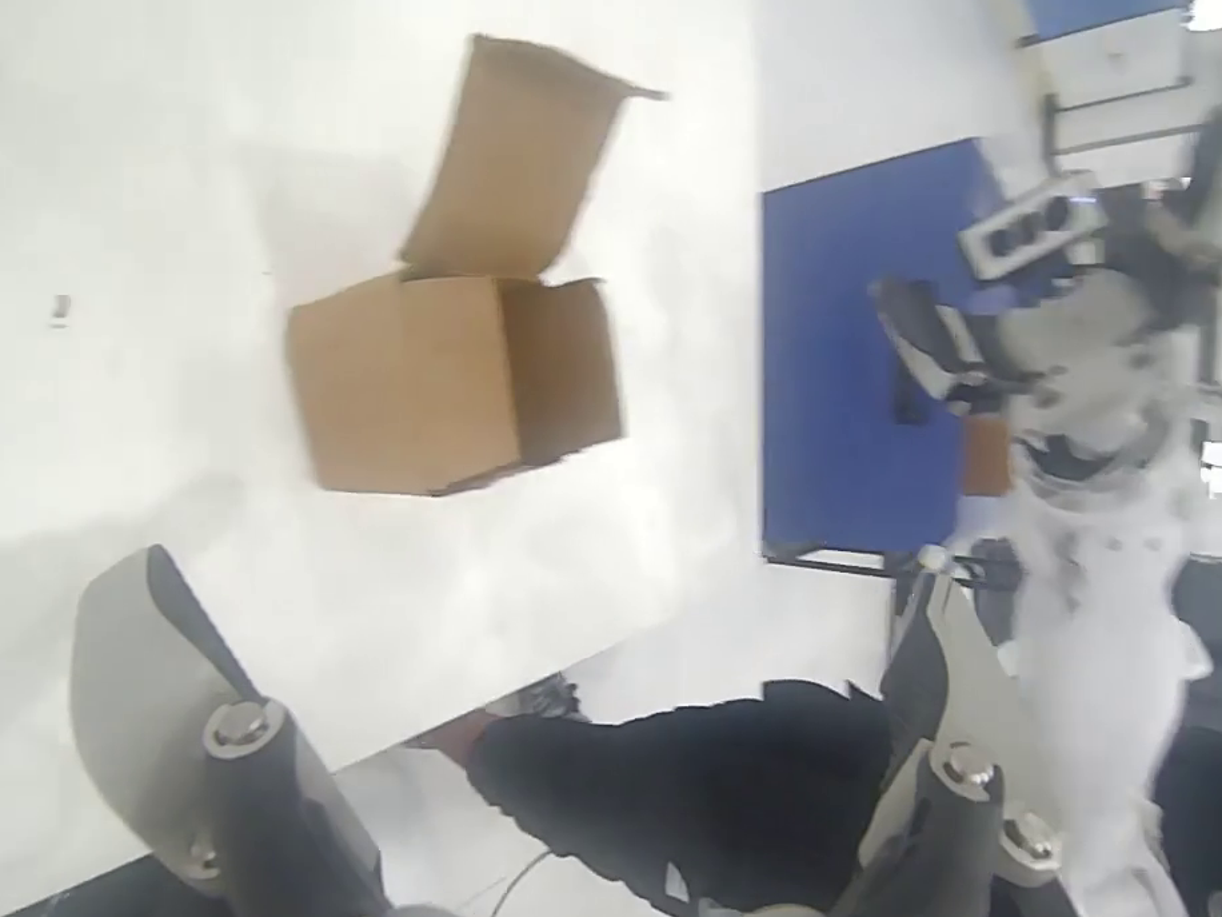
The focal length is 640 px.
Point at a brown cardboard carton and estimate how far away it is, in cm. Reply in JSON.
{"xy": [448, 373], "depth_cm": 23.7}
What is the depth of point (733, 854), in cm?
71.4
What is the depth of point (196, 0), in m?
0.23
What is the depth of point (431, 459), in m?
0.24
